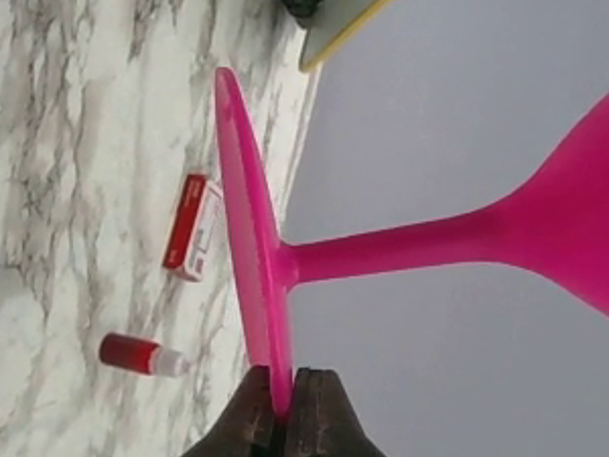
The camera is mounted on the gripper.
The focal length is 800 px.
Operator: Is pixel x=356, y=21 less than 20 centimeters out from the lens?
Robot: Nope
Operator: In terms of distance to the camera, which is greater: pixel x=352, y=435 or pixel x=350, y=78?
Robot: Pixel x=350, y=78
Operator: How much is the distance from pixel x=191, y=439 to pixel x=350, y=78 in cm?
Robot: 74.6 centimeters
